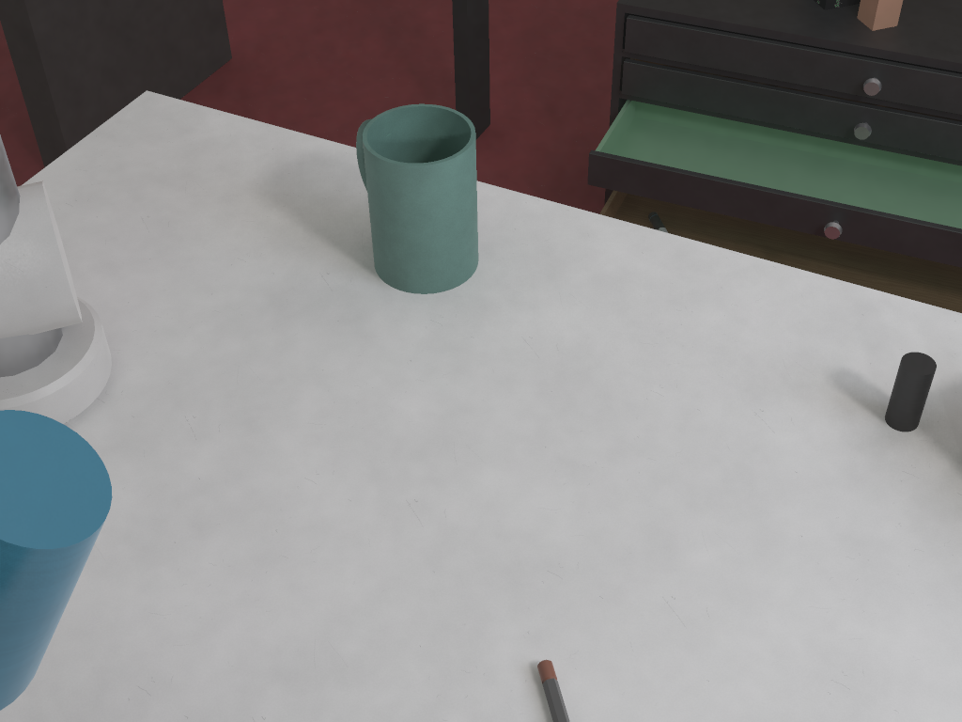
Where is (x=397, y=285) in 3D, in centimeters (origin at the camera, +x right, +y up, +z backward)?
(-5.8, 5.3, -87.8)

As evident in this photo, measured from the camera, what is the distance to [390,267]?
2.857 feet

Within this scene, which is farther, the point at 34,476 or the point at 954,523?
the point at 954,523

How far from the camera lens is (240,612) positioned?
2.231 feet

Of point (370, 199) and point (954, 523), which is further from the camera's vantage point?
point (370, 199)

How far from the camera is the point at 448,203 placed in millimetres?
830

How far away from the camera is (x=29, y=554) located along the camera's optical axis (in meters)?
0.390

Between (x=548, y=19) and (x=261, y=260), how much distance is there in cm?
219.1

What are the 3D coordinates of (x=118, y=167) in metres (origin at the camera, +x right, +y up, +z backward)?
(-0.290, 0.155, -0.999)

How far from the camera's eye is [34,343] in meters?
0.767

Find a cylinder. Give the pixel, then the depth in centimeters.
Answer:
(910, 391), 74.9 centimeters

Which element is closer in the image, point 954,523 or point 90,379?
point 954,523

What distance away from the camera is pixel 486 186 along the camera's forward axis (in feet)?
3.188

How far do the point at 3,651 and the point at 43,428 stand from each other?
0.249 feet

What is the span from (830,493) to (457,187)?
307 millimetres

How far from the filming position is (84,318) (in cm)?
81.0

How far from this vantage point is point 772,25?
80.01 inches

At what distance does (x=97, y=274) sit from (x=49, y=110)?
162.9 centimetres
